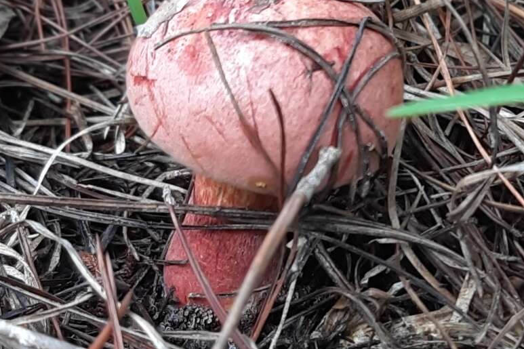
The mushroom stem measures 2.1cm across.
